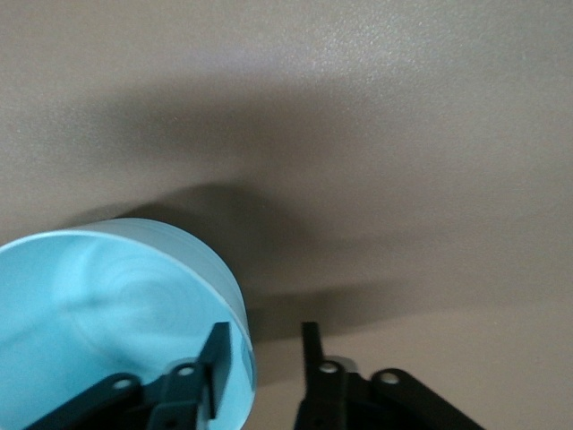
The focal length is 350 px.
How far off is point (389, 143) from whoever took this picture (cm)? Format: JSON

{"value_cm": 14.7}

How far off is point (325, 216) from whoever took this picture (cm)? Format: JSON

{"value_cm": 16.0}

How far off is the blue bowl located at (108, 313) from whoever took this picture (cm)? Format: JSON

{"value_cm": 18.0}

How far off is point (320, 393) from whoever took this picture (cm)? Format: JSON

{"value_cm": 10.1}

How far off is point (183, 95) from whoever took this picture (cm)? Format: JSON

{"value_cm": 14.3}

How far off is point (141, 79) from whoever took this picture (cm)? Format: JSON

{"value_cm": 14.1}

